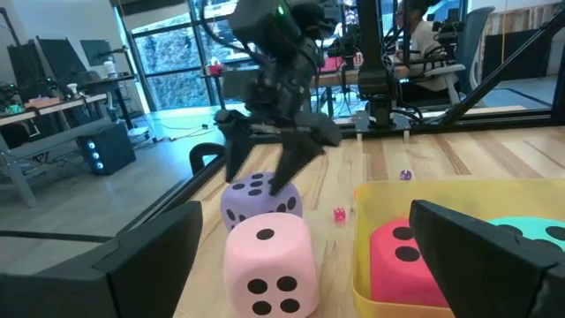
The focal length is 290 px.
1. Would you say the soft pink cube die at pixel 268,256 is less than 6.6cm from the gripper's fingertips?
nope
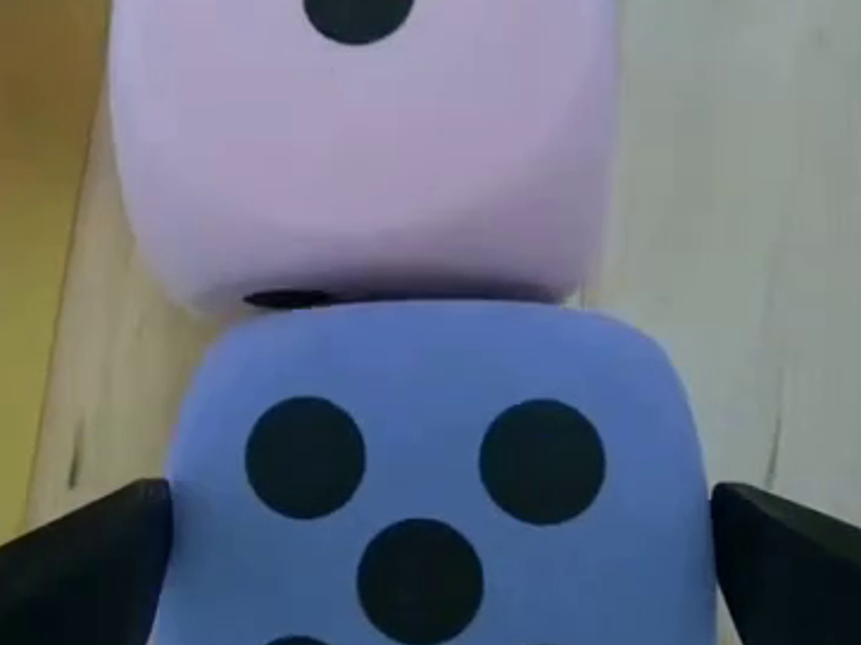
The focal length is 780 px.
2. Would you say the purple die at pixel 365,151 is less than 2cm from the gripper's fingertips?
nope
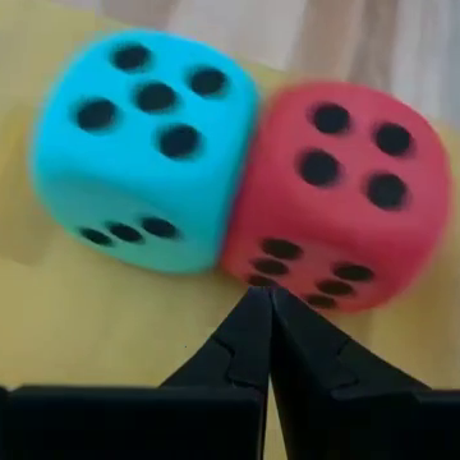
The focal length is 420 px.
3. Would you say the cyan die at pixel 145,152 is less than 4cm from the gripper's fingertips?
nope
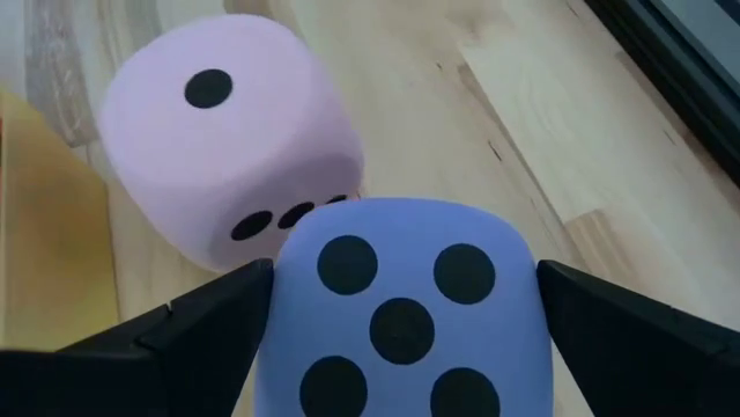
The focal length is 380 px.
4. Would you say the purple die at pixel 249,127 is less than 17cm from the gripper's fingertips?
yep
